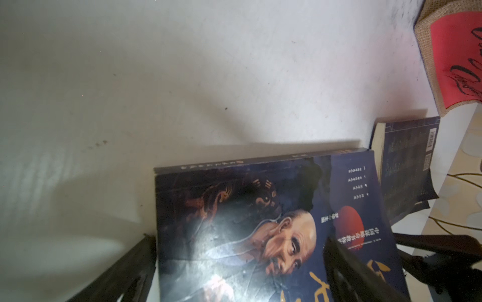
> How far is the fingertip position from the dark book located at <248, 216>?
0.022 meters
